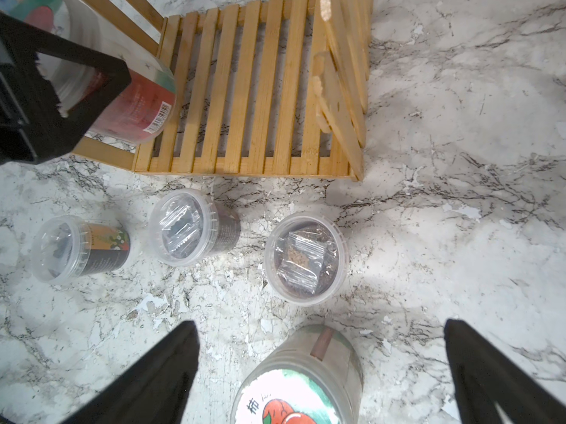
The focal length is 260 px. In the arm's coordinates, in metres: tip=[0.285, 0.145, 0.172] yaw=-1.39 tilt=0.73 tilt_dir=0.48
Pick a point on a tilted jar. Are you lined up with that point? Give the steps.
Tilted jar: pixel (135, 109)
Going straight down, the gripper lands at: (360, 287)
Offset right in the picture ≈ -0.175 m
Offset up in the picture ≈ 0.139 m
Picture right, in the arm's axes = (cos(yaw), sin(yaw)) = (cos(-1.39), sin(-1.39)) = (0.180, -0.984)
Picture up, in the arm's axes = (-sin(yaw), cos(yaw)) = (0.984, 0.180)
Move = offset right · picture right + offset up · picture up = -0.175 · (0.180, -0.984) + 0.139 · (0.984, 0.180) = (0.105, 0.197) m
New position = tip + move = (0.285, 0.145) + (0.105, 0.197) = (0.390, 0.342) m
Length of the move = √(0.105² + 0.197²) = 0.223 m
Lined up (within 0.02 m)? 0.223 ≥ 0.02, so no
